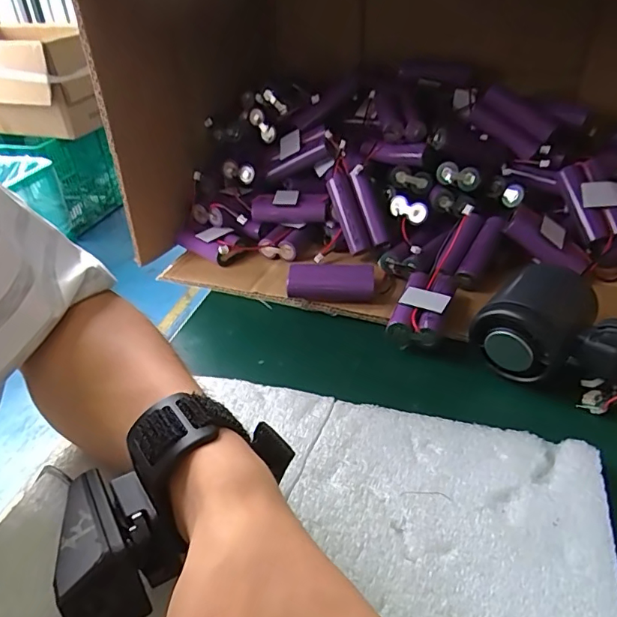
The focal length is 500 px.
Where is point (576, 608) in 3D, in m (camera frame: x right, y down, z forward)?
(0.107, 0.120, 0.190)

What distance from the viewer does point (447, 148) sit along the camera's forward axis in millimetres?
445

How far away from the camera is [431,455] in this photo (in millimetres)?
259

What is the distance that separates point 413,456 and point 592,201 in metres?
0.292

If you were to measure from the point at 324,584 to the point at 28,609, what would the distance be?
14.7 cm

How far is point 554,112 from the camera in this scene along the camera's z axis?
44.7 cm

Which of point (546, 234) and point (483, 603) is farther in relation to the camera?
point (546, 234)

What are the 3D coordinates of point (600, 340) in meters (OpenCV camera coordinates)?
(0.161, 0.020, 0.285)

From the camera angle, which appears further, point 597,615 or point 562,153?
point 562,153

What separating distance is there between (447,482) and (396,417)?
1.99 inches

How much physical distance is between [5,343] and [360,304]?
23.8cm

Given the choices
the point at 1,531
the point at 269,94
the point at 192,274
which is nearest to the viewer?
the point at 1,531

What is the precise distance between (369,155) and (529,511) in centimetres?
33.8

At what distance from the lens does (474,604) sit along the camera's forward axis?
0.636 ft

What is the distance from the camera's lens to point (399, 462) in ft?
0.837

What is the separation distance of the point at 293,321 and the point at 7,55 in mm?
1998

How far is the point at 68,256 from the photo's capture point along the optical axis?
303 mm

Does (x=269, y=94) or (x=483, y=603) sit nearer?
(x=483, y=603)

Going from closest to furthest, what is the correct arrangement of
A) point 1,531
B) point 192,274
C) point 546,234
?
point 1,531, point 546,234, point 192,274

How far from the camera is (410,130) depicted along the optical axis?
17.50 inches

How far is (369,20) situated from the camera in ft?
1.763

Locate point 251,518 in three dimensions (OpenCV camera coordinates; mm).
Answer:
(-18, 65, 146)

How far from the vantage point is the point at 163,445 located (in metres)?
0.176
